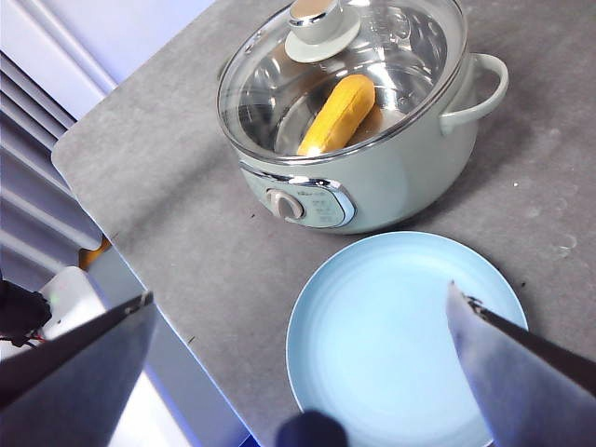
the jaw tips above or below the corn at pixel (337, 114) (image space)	Below
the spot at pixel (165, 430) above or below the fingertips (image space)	Below
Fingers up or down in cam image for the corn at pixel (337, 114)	Up
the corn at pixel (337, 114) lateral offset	0.034 m to the right
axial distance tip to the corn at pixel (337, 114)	0.324 m
